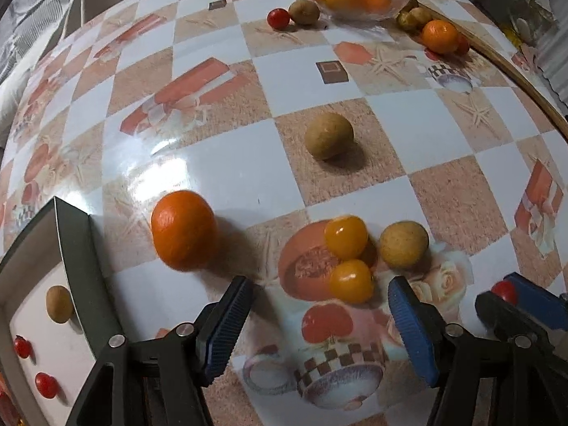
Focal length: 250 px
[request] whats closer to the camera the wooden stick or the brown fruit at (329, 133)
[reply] the brown fruit
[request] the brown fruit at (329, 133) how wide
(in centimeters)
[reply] roughly 2.7 cm
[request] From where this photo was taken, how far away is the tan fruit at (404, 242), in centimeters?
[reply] roughly 11.4 cm
